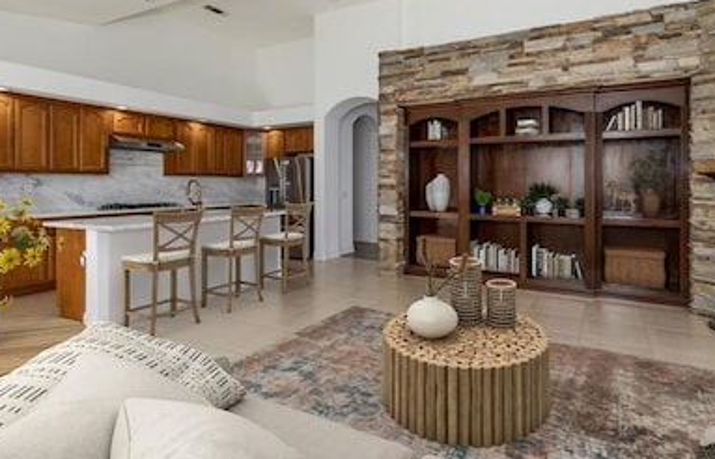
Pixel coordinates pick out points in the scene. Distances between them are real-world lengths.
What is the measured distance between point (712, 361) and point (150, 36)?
7.94 meters

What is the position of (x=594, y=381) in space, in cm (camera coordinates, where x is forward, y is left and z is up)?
(244, -145, -90)

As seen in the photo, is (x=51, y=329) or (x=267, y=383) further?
(x=267, y=383)

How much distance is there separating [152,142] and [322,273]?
3.08 m

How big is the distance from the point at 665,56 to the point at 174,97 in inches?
242

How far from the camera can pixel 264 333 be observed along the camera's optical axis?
362 centimetres

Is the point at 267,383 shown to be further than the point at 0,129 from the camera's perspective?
No

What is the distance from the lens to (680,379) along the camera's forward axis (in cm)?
238

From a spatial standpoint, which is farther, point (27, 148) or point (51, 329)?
point (27, 148)

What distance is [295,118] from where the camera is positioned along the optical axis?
694cm

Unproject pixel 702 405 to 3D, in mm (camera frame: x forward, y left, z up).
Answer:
(2103, -1876, -947)

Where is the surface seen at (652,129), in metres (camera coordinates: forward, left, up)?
(3.69, -2.96, 1.00)

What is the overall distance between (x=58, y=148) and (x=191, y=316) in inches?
120

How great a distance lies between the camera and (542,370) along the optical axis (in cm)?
197

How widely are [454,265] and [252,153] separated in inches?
245

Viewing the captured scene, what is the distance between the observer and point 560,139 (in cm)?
419

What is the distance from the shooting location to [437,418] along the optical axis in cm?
195

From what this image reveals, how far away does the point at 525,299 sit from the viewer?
4.23 metres

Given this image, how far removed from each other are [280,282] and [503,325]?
11.4ft

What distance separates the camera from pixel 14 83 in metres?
4.94

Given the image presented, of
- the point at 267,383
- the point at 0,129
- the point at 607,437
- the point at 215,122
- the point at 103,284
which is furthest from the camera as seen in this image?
the point at 215,122

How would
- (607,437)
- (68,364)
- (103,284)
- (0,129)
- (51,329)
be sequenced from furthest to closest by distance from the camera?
(0,129) → (103,284) → (51,329) → (607,437) → (68,364)

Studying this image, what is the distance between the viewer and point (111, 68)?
253 inches
